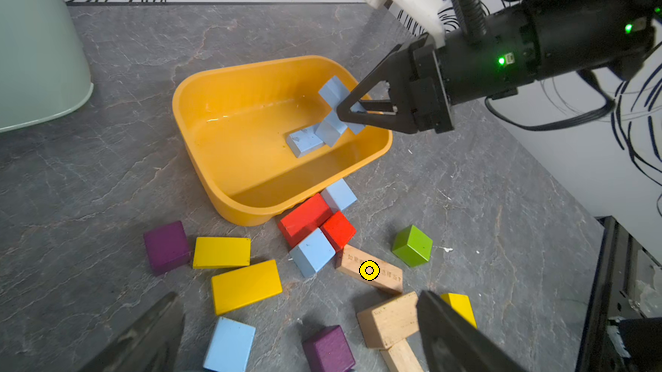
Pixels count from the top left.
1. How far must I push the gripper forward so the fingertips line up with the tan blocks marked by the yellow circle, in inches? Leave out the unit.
5.0
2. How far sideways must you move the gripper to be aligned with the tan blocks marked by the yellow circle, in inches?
right 3.0
